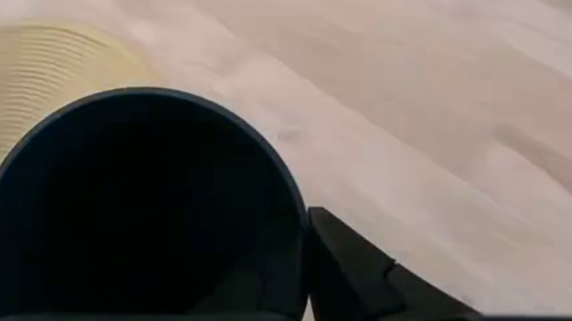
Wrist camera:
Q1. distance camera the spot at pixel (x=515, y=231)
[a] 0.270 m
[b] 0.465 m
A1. [a] 0.270 m

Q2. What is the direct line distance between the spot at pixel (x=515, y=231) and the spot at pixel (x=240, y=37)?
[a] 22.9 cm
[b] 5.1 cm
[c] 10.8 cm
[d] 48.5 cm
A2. [a] 22.9 cm

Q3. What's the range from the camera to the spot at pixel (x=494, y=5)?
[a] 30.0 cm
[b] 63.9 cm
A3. [a] 30.0 cm

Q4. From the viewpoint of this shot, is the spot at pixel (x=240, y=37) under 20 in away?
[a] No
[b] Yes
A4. [b] Yes

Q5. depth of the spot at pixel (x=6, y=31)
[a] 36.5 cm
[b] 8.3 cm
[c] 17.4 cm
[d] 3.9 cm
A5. [a] 36.5 cm

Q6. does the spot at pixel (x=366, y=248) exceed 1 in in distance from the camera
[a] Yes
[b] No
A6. [a] Yes

